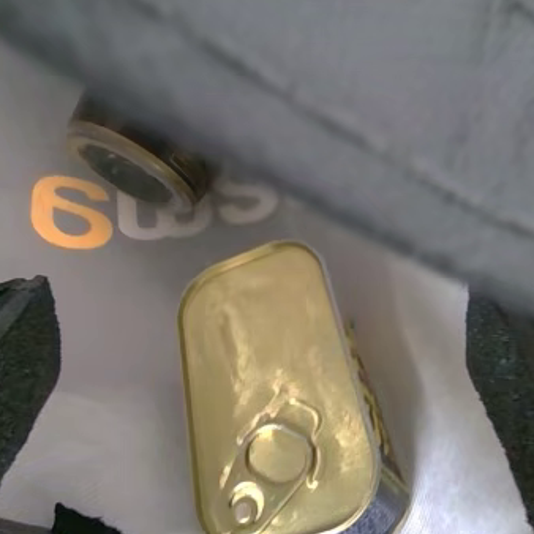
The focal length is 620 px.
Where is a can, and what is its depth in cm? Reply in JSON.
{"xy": [300, 488], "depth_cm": 17.8}
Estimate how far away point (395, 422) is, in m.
0.237
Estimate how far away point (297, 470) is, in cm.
18.1
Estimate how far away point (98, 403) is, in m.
0.251
